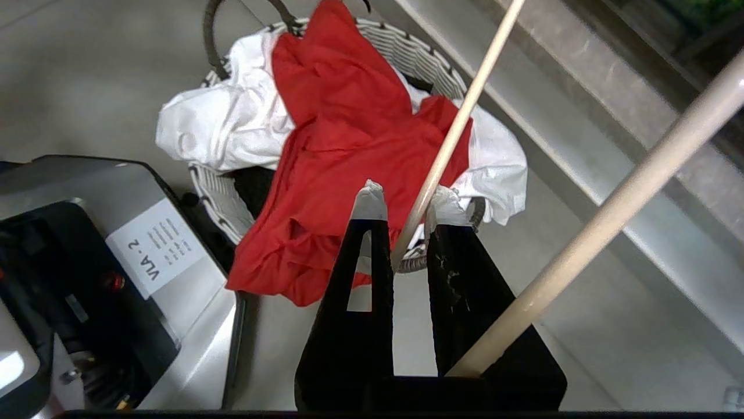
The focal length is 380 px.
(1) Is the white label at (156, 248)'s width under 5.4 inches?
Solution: Yep.
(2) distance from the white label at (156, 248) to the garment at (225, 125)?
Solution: Around 7.8 inches.
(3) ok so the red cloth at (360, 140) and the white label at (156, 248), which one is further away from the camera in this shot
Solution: The white label.
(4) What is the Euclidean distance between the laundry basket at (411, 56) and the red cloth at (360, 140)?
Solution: Around 8.1 inches.
